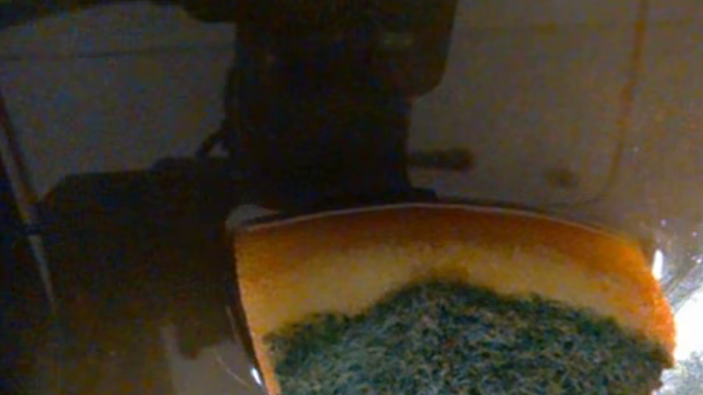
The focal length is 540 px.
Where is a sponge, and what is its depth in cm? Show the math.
Position in the image: (460, 327)
Edge pixels: (270, 391), (650, 391)
Size in the image = 650 - 270 = 380 px
Real size: about 5.4 cm
Distance = focal length * real size / size in the image = 540 * 5.4 / 380 = 7.7 cm
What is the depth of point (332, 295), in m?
0.075
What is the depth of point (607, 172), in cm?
7.9
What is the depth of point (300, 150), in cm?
7.3
